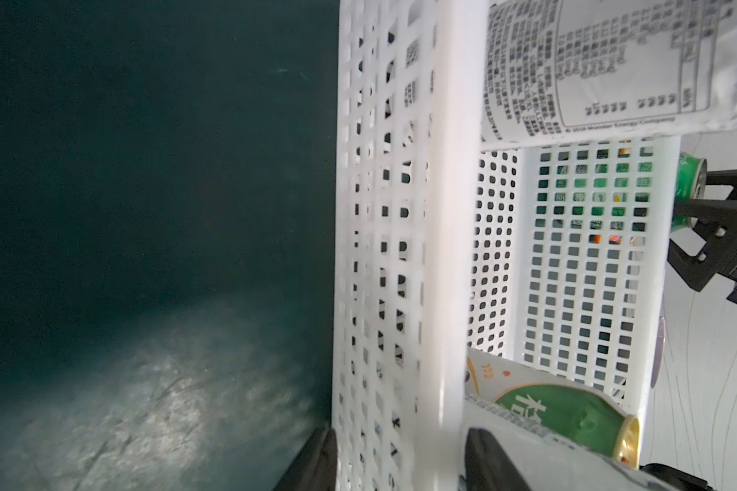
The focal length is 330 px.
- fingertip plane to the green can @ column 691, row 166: 19.8 cm
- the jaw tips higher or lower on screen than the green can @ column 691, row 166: lower
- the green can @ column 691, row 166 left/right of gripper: right
